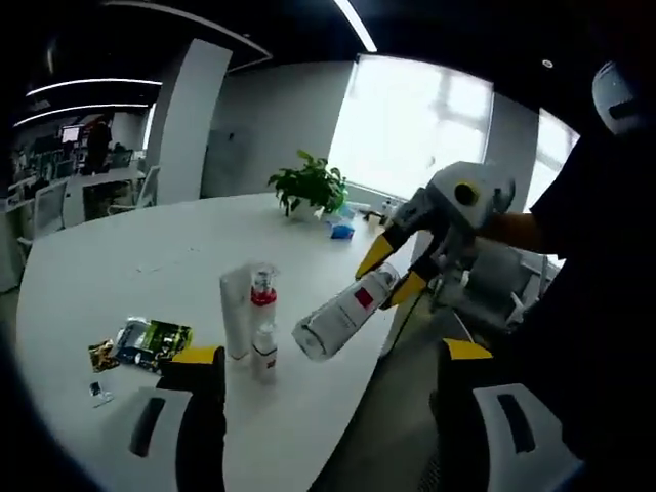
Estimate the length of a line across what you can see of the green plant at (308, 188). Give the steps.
Actual span ≈ 31.4 cm
Edge pixels: (289, 168), (331, 212)
Apparent span = √((331 − 289)² + (212 − 168)²) = 61 px
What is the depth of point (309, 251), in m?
0.796
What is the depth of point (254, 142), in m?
2.852
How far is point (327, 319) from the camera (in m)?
0.125
